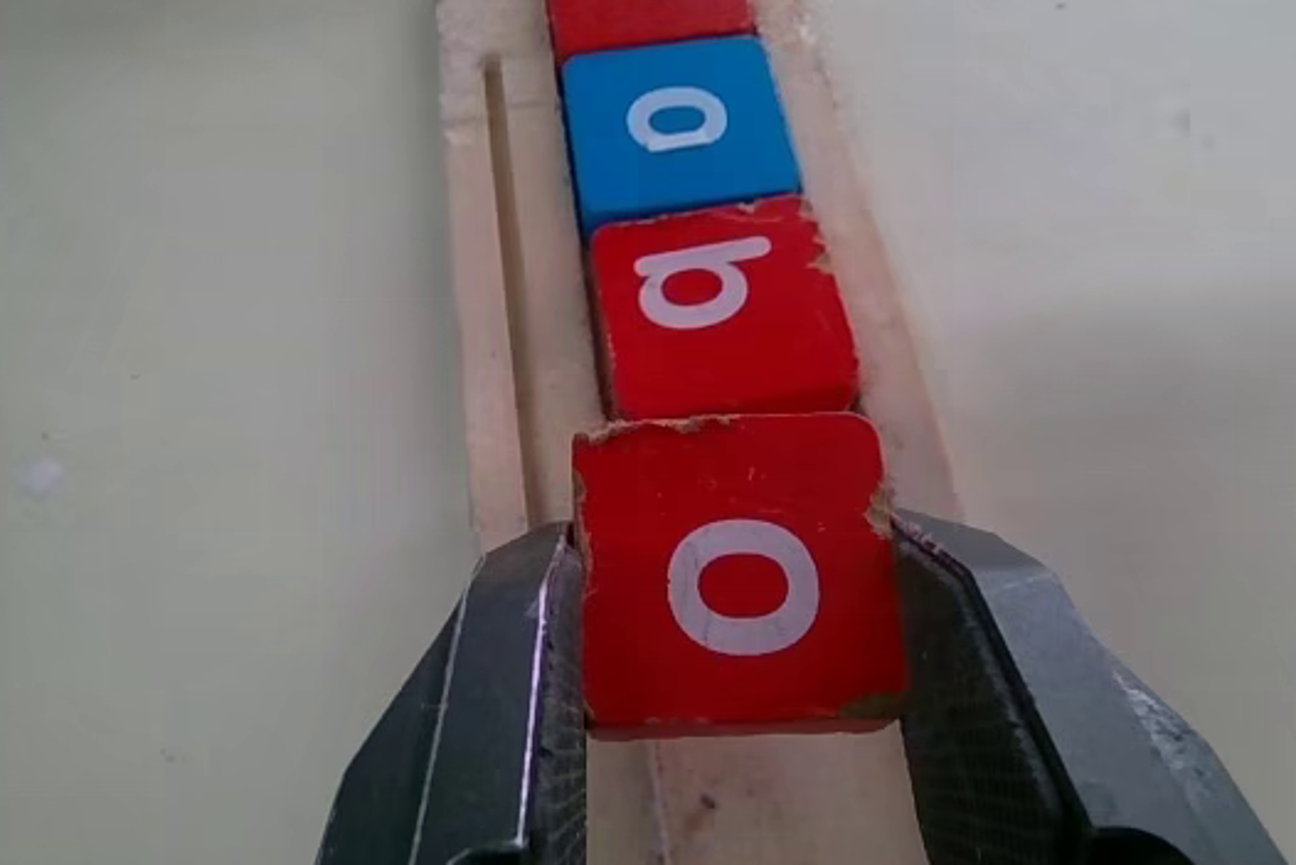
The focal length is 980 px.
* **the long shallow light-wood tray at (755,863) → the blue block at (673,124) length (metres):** 0.099
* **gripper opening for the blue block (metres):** 0.031
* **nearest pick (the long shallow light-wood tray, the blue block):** long shallow light-wood tray
